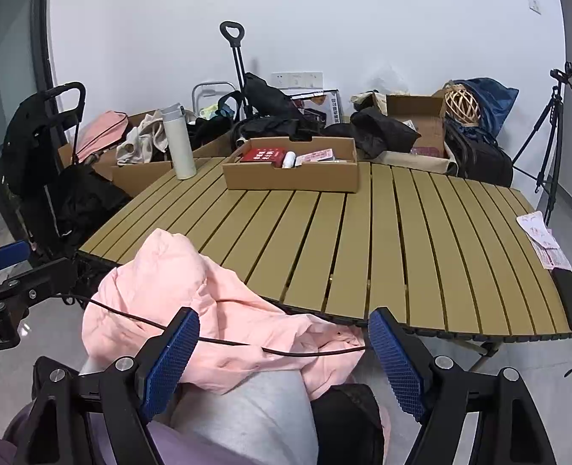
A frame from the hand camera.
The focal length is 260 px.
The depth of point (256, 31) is 101 cm.
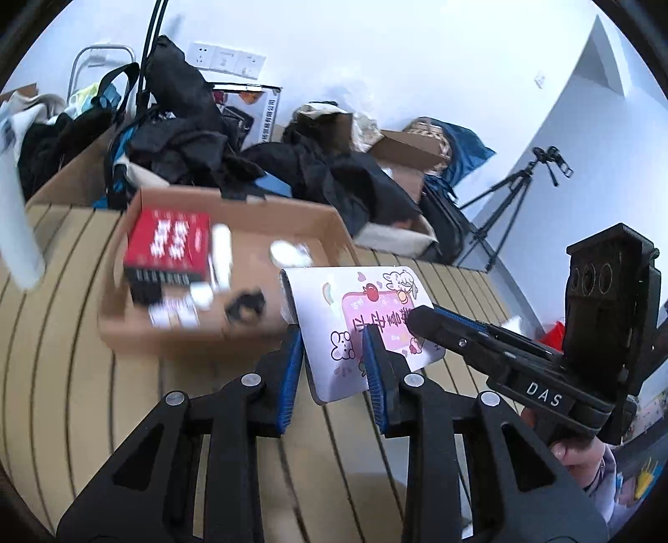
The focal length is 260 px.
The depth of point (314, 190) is 48 cm.
